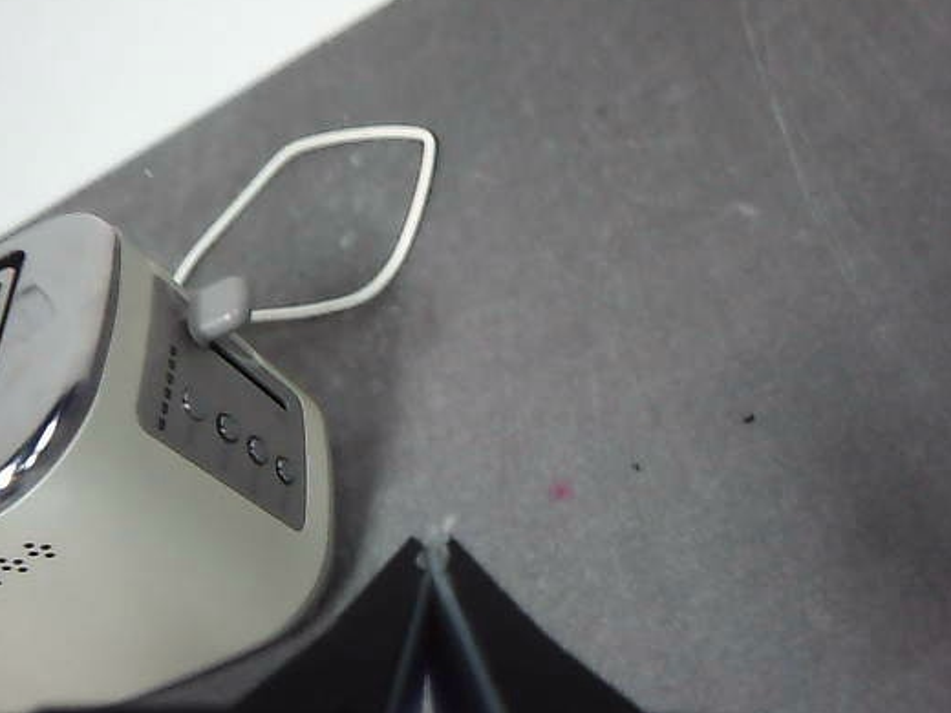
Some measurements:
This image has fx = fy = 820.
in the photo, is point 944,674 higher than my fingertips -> No.
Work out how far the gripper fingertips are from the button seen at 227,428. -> 239 mm.
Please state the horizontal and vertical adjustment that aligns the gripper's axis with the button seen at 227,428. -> Left 93 mm, down 69 mm.
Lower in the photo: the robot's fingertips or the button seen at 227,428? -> The robot's fingertips.
